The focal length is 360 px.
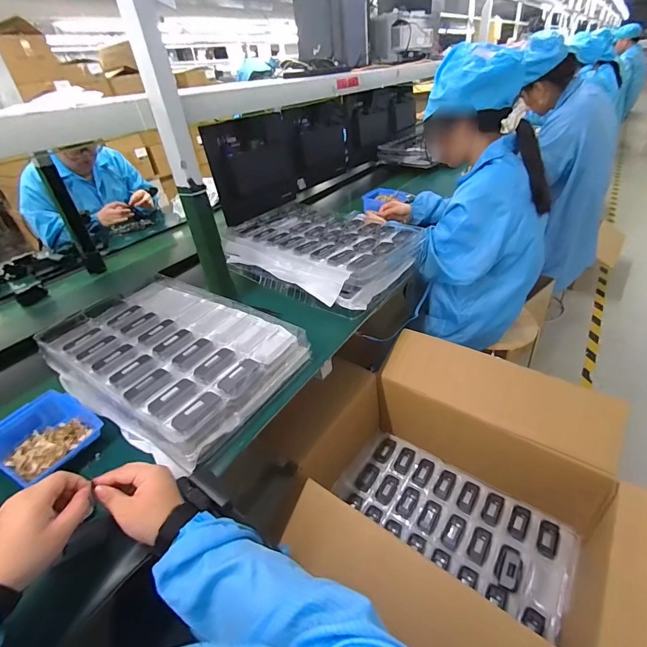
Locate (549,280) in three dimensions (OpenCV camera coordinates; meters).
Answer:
(1.032, -0.197, 1.577)

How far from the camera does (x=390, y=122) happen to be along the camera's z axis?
183.0 cm

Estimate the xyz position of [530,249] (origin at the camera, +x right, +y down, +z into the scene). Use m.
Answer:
(0.533, -0.190, 0.890)

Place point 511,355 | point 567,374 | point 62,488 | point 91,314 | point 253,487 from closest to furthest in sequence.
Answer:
1. point 62,488
2. point 91,314
3. point 253,487
4. point 511,355
5. point 567,374

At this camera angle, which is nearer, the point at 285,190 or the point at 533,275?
the point at 533,275

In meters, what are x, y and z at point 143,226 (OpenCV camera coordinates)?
(-0.758, -0.413, 1.523)

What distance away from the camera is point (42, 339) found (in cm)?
77.9

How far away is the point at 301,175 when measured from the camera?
4.811 feet

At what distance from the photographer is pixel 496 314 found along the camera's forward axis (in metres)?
1.035

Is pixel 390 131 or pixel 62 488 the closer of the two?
pixel 62 488

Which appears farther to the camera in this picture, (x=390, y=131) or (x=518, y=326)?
(x=390, y=131)

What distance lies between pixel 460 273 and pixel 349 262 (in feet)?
1.082

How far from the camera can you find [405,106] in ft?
6.369

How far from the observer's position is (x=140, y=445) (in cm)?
60.3

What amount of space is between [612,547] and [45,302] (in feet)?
4.789

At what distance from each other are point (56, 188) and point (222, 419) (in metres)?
0.998

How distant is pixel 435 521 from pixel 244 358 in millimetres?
604

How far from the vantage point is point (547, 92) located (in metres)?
1.372

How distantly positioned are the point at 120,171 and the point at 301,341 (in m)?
1.377

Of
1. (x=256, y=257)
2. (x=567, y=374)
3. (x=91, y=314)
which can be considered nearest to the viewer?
(x=91, y=314)

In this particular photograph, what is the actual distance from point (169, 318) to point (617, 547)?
900 millimetres

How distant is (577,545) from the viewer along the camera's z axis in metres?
0.748

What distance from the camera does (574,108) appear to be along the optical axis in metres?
1.314
